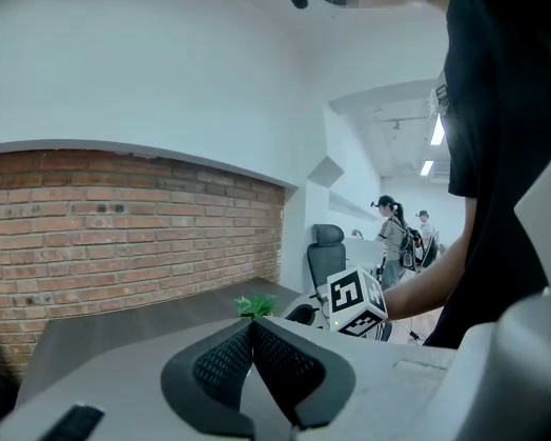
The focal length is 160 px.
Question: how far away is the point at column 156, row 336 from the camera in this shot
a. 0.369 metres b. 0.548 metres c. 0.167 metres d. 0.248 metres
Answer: a

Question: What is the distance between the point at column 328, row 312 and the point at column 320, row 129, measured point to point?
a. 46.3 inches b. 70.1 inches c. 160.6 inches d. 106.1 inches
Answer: a

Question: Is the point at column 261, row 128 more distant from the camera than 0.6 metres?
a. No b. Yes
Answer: b

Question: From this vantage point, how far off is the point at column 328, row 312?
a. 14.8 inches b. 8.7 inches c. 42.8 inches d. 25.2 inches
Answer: b

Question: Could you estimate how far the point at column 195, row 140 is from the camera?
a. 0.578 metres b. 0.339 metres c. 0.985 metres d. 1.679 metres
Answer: a

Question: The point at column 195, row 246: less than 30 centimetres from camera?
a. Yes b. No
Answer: b

